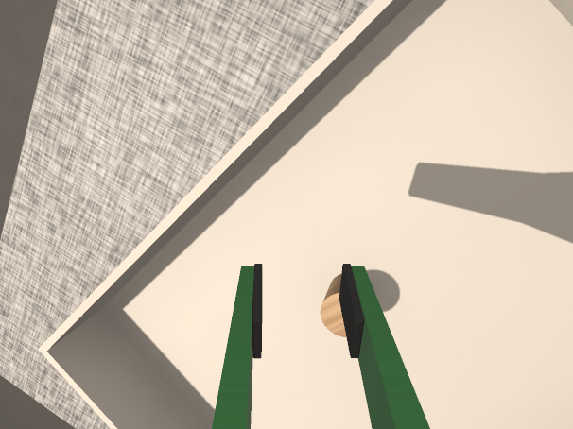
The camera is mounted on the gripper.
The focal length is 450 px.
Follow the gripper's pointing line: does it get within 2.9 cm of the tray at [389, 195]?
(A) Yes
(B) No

B

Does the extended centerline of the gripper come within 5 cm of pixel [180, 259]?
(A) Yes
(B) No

B

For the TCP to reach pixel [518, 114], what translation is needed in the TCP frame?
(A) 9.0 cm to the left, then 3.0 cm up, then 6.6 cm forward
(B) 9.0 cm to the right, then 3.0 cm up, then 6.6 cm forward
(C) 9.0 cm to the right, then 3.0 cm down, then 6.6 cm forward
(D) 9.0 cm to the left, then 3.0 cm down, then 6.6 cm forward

B

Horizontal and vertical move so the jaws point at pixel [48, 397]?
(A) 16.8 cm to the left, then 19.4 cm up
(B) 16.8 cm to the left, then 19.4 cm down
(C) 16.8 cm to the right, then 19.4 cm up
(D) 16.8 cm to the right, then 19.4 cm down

B

